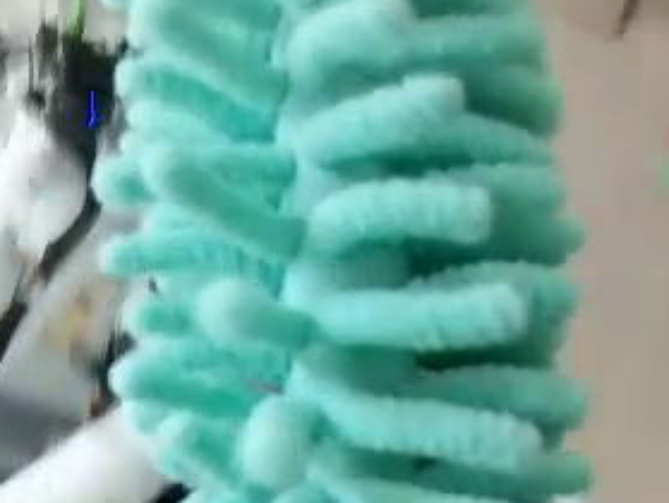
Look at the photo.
Prompt: Quick one: depth of pixel column 356, row 439? No need to be exact.
Response: Close to 4 in.

Prompt: distance from camera to pixel column 617, row 319? No need to be exact.
Response: It's 27 in away.

Prompt: What is the distance between the camera and pixel column 205, row 255? No need to be exact.
Response: 4 in or so.

Prompt: Tell me whether pixel column 336, row 379 is closer to the camera than pixel column 595, row 238. True or false?
Response: True

Prompt: Quick one: depth of pixel column 252, row 92? No need to be exact.
Response: Approximately 4 in.

Prompt: If I'm looking through this camera, how far away is pixel column 356, row 307? No need to be exact.
Response: Around 4 in.

